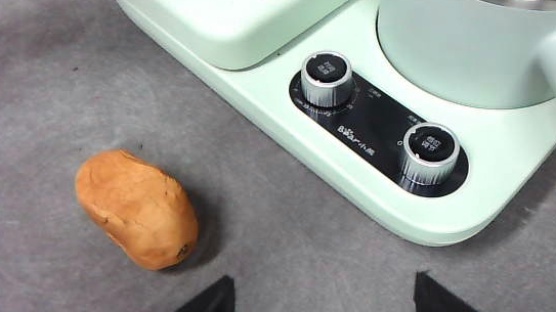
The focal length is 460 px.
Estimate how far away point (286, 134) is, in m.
0.30
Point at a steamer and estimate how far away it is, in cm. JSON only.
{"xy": [478, 28], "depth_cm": 25.5}
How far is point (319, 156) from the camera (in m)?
0.29
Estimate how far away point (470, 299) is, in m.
0.29
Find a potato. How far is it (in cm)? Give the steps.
Location: (137, 207)
Edges: (92, 156), (187, 254)
Size in pixels = √((187 − 92)² + (254 − 156)²) = 136 px
Physical size ≈ 8.9 cm
Depth = focal length × physical size ÷ size in pixels = 460 × 8.9 ÷ 136 = 30.1 cm
